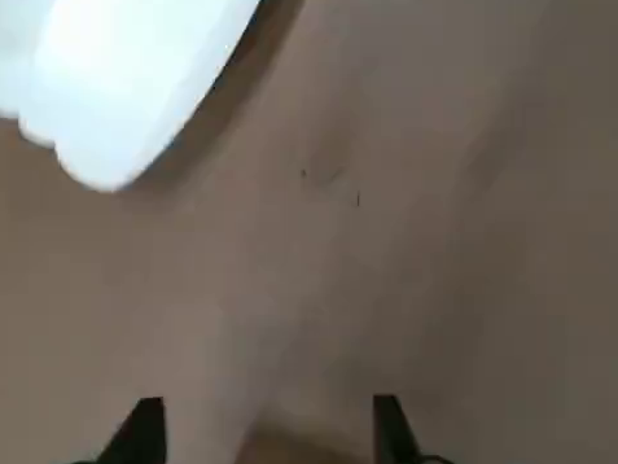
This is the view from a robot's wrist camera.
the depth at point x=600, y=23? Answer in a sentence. Point x=600, y=23 has a depth from the camera of 20.0 cm.
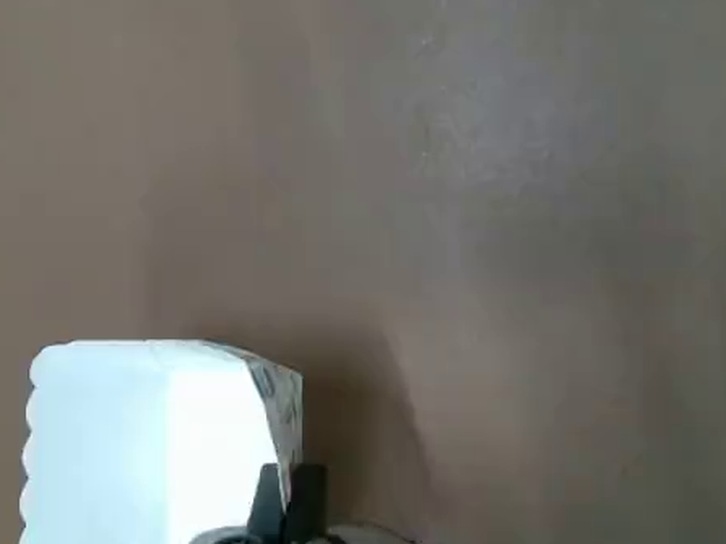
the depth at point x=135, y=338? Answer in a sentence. Point x=135, y=338 has a depth from the camera of 22.0 cm.
